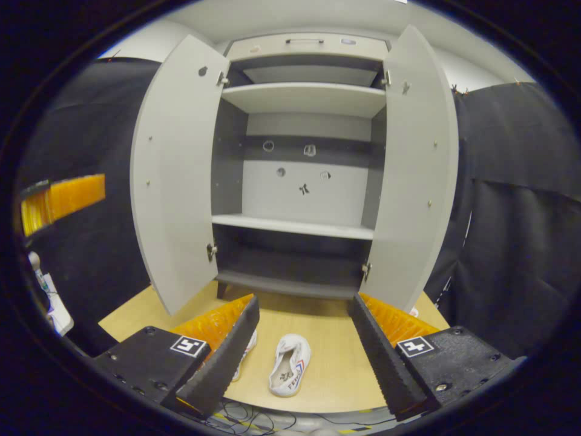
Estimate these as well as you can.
**Question:** distance camera pixel (396, 164)
**Answer:** around 13.6 inches

**Question:** Find the distance between pixel (344, 332) and the camera.
**Answer:** around 18.5 inches

**Question:** Depth of pixel (165, 177) from the viewer?
**Answer:** around 13.0 inches

**Question:** What's the depth to pixel (273, 323)?
**Answer:** around 20.2 inches

**Question:** Along the viewing direction, how far away is pixel (242, 147)?
**Answer:** around 28.0 inches

**Question:** Tell me how far into the scene pixel (288, 194) sits, measured from the camera.
**Answer:** around 29.6 inches

**Question:** How far are pixel (242, 147) and pixel (273, 323) from each other?
**Answer:** around 28.5 inches

**Question:** How far into the scene is pixel (317, 218), counting from the camera?
**Answer:** around 29.7 inches

